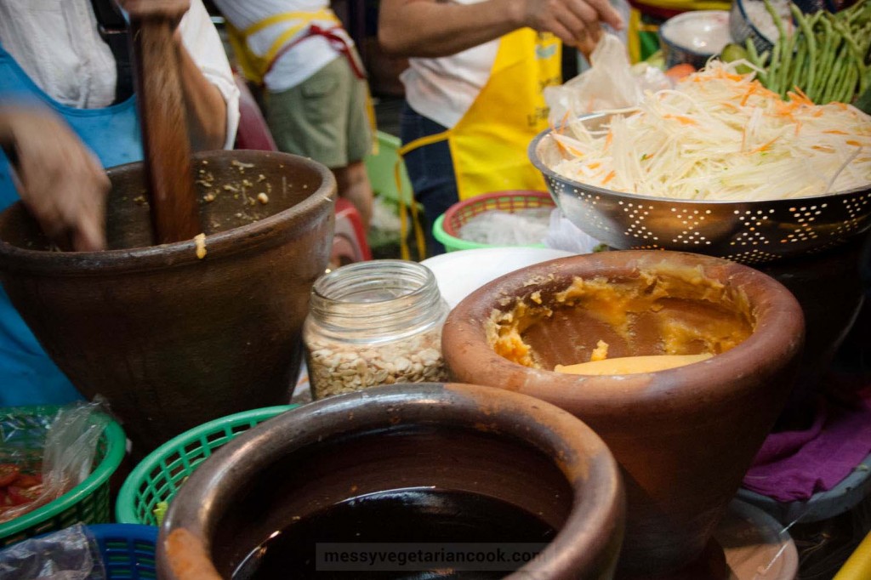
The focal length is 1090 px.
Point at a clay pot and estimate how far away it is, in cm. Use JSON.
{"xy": [401, 460], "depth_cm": 55.3}
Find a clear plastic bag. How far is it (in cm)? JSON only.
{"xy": [604, 83], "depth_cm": 102.4}
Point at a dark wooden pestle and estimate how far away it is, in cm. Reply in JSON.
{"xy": [164, 132], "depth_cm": 70.7}
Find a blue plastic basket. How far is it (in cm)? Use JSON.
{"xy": [128, 549], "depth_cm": 62.7}
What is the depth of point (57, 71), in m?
0.85
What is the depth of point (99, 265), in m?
0.64
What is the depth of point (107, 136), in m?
0.88
